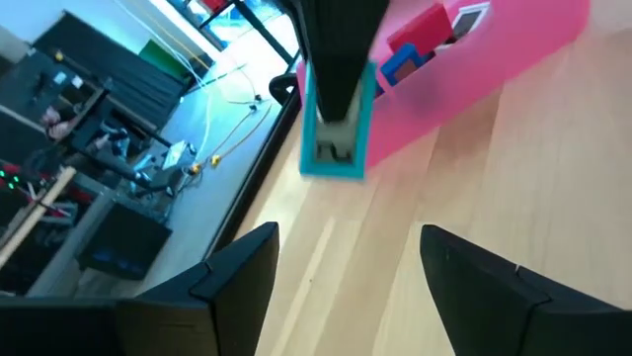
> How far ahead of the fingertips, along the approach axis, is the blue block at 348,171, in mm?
60 mm
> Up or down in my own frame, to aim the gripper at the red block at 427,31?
up
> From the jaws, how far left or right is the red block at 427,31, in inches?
right 3.9 in
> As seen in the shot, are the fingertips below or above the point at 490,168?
below
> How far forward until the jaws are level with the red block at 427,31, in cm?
25.8 cm
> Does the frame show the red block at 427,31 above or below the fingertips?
above
